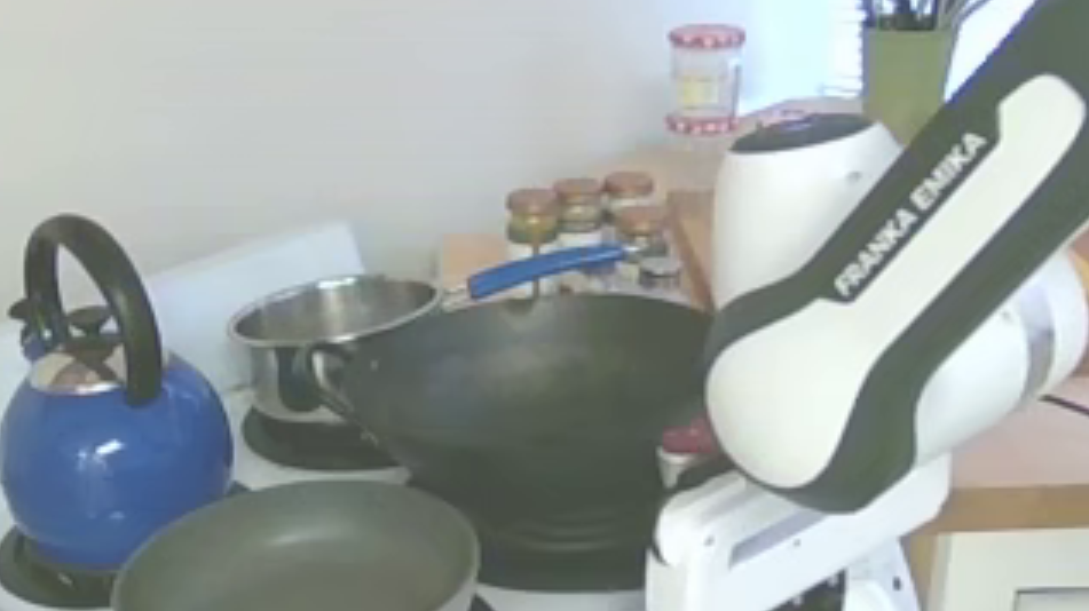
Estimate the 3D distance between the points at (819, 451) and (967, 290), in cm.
9.1
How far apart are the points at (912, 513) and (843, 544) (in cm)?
5.4
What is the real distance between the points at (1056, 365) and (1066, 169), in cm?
16.8
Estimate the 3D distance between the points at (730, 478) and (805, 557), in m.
0.070
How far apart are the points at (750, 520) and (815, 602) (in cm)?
9.7
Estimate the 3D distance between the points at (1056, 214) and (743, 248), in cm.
20.7
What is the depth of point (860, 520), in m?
0.732
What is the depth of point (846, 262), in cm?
50.5
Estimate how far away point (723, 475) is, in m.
0.689
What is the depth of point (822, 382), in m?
0.522
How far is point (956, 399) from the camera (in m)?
0.540
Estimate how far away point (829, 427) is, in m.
0.525
